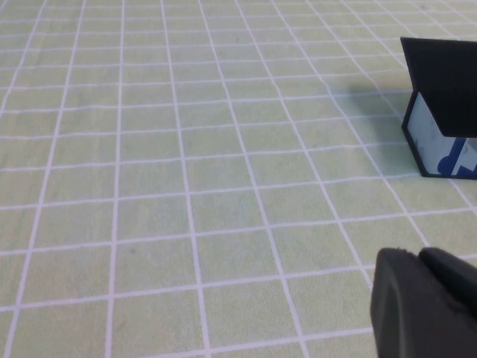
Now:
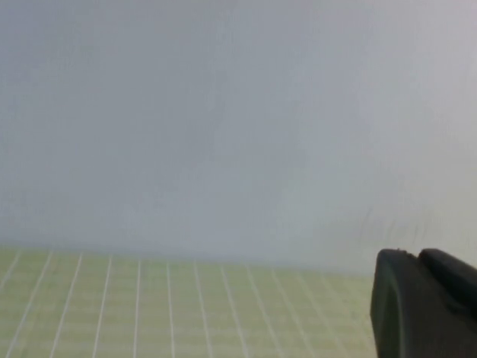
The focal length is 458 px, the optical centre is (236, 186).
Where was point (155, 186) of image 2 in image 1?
out of view
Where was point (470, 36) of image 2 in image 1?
out of view
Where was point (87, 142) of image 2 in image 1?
out of view
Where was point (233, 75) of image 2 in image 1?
out of view
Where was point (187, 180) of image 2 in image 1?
out of view
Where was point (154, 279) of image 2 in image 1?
out of view
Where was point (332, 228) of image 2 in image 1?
out of view
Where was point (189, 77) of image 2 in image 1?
out of view
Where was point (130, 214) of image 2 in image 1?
out of view
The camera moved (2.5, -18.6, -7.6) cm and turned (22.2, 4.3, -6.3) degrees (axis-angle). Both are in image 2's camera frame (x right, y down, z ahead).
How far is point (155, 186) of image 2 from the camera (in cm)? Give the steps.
In image 1: out of view, so can't triangulate
Estimated depth ≈ 77.7 cm
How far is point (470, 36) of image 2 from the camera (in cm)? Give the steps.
In image 1: out of view, so can't triangulate
Estimated depth ≈ 76.4 cm
